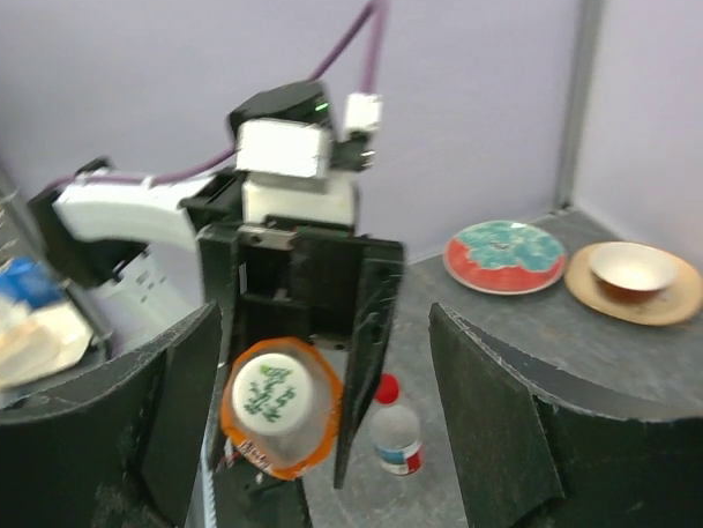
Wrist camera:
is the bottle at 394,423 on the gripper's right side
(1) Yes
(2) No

1

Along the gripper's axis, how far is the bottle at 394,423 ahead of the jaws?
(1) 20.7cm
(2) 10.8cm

2

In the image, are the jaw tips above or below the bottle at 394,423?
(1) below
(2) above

2

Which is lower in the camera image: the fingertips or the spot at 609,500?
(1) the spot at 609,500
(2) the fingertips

1

